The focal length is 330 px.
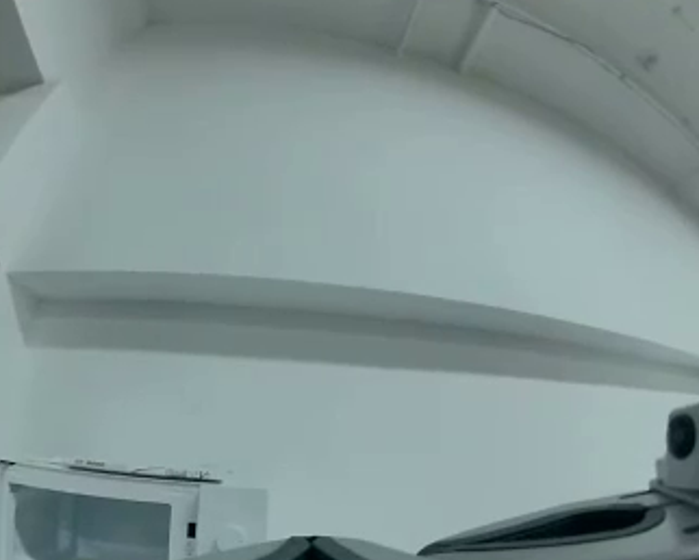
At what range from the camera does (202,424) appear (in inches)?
27.58

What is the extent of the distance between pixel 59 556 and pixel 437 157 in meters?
1.63

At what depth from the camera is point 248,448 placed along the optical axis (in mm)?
697

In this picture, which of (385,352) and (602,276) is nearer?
(385,352)

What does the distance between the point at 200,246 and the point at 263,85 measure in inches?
32.74

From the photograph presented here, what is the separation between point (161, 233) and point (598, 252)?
164.1cm

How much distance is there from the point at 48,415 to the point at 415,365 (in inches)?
41.09

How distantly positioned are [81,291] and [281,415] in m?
0.66

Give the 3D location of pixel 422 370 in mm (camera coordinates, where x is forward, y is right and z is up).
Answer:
(937, 220, -259)

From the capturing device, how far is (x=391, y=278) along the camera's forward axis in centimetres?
88.6

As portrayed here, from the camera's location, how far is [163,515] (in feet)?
1.61

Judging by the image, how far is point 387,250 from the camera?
3.073 feet

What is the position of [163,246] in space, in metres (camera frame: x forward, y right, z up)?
(0.770, -0.458, 0.104)

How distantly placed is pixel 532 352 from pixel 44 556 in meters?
1.49

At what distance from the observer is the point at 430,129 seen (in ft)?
4.53

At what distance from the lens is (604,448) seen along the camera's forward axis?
3.202 feet

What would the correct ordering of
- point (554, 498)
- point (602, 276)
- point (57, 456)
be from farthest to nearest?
point (602, 276) → point (554, 498) → point (57, 456)

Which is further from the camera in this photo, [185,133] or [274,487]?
[185,133]

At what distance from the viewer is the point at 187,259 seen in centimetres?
76.5

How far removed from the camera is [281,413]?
766 mm

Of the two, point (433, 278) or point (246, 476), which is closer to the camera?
point (246, 476)

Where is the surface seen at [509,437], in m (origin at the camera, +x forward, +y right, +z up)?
(0.893, 0.514, -0.462)

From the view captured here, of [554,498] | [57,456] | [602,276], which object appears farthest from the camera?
[602,276]
